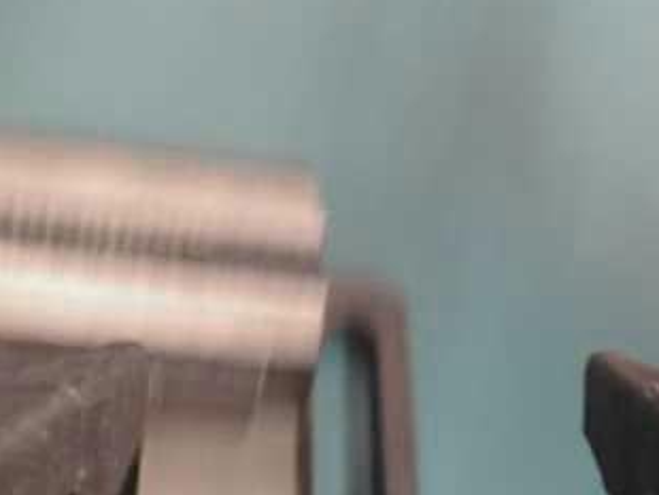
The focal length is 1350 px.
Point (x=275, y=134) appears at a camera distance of 40.5 cm.
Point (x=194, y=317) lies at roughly 28.6 cm from the camera.
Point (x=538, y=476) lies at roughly 34.4 cm from the camera.
